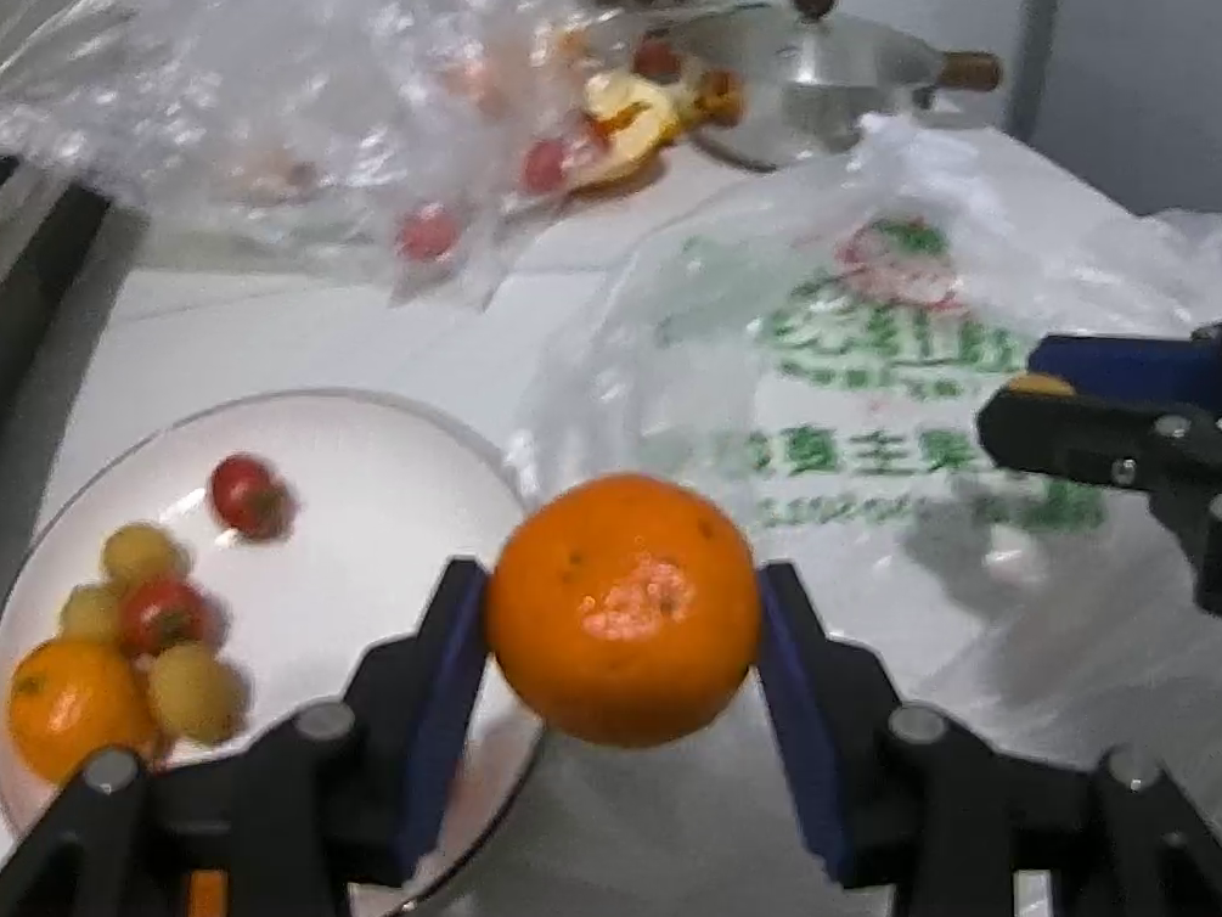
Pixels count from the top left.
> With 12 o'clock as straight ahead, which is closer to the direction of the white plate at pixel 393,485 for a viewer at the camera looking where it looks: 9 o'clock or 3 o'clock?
9 o'clock
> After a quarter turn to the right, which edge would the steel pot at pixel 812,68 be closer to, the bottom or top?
bottom
